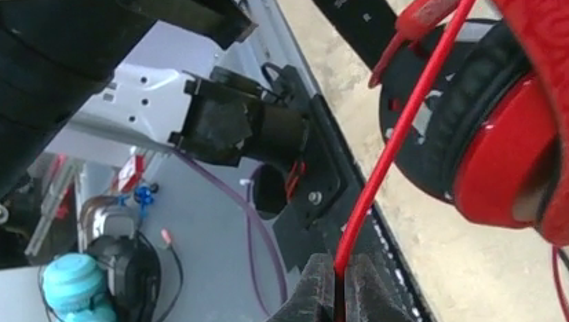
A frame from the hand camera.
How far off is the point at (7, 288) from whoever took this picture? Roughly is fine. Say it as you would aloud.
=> Two hundred eighty-two centimetres.
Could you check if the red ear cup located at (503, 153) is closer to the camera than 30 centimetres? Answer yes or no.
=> Yes.
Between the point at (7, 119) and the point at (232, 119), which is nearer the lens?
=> The point at (7, 119).
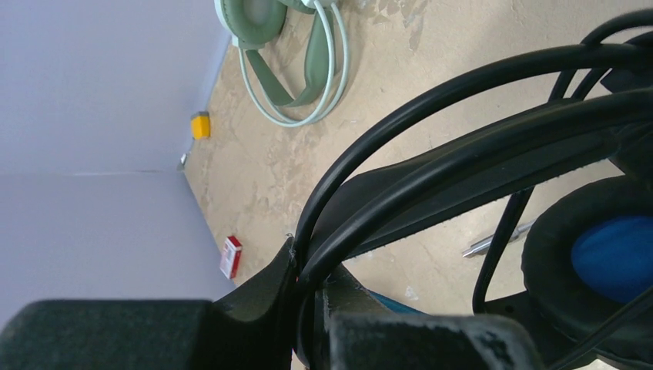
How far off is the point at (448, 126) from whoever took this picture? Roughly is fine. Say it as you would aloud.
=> Thirty-three centimetres.
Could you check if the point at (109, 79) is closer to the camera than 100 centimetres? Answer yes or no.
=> Yes.
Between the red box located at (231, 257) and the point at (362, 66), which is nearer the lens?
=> The point at (362, 66).
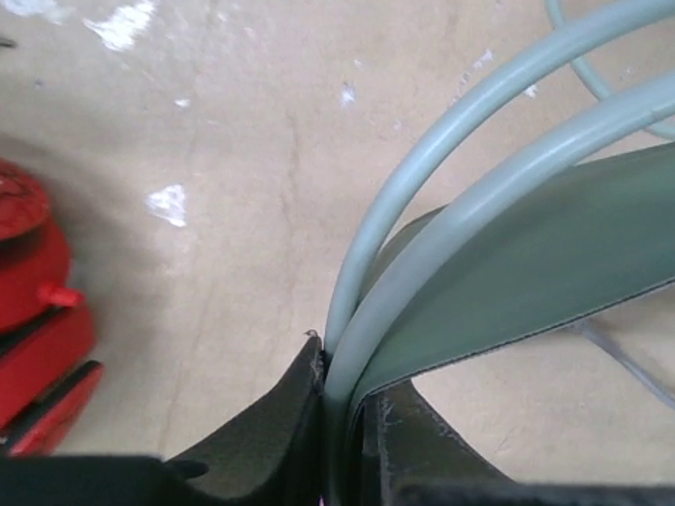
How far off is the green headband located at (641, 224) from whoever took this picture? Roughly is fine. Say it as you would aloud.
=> Eleven centimetres.
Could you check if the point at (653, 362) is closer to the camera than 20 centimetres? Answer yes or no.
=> No.
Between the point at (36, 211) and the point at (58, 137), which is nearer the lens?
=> The point at (36, 211).
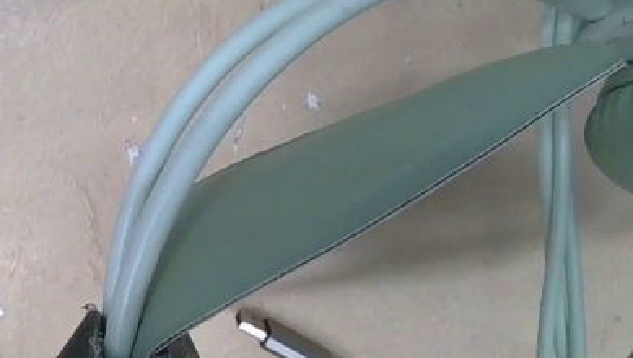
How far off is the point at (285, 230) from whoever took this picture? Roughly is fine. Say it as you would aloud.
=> Thirteen centimetres.
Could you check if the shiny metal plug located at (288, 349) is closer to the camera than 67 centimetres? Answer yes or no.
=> Yes.
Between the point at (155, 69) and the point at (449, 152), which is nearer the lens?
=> The point at (449, 152).
